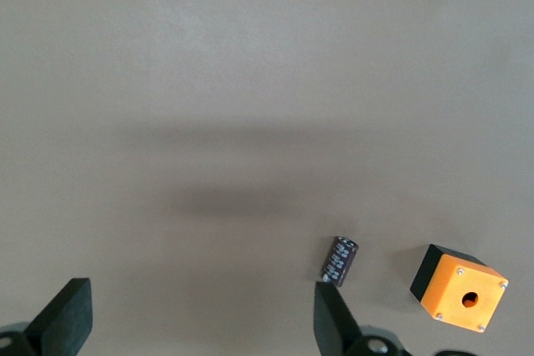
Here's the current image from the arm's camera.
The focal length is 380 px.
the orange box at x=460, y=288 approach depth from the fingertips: 29 cm
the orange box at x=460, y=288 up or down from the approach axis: Down
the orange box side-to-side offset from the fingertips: Right by 30 cm
